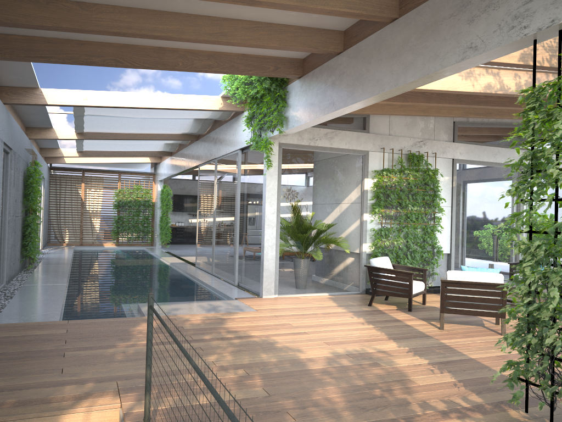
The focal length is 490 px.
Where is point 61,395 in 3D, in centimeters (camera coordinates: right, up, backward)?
(-164, -138, -364)

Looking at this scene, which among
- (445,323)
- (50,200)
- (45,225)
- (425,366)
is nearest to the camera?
(425,366)

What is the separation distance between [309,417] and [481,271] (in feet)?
12.4

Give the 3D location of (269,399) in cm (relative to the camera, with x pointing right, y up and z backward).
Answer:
(-8, -142, -367)

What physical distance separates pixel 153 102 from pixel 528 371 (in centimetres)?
742

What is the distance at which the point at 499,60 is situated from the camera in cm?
554

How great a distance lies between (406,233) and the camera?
9228mm

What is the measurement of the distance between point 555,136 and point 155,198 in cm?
1894

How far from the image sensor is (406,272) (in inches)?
292

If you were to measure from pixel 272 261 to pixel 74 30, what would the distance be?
4744 millimetres

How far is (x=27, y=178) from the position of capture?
10690 millimetres

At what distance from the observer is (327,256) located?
8.77 metres

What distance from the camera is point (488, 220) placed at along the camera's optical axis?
10.2 metres

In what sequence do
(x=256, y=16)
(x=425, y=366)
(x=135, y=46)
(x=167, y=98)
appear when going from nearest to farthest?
(x=425, y=366)
(x=256, y=16)
(x=135, y=46)
(x=167, y=98)

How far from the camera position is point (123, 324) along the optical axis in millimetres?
5986

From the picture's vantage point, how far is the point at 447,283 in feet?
20.2

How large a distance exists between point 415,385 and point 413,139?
620cm

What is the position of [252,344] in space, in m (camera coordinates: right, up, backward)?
(-0.30, -1.43, -5.22)

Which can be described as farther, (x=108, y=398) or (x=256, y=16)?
(x=256, y=16)

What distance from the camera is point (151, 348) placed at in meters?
2.79

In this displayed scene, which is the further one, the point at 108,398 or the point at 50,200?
the point at 50,200

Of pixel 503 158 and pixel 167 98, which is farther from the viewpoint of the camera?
pixel 503 158

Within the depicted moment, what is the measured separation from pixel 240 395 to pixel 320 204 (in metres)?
5.30
